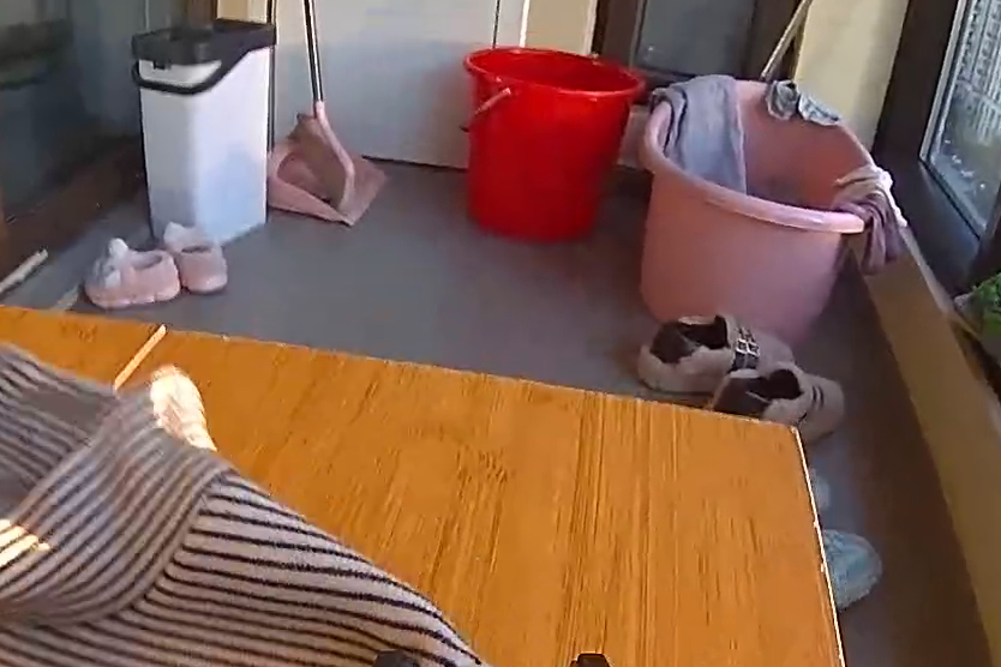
true distance the pink tub @ <763, 259> to the red bucket @ <550, 113>:
47 cm.
true width of the red bucket @ <550, 113>:
27 cm.
the pink tub @ <763, 259> range from camera:
128 cm.
the white bin @ <203, 76> camera distance:
129 cm.
camera-to-red bucket @ <550, 113> distance:
146 cm.
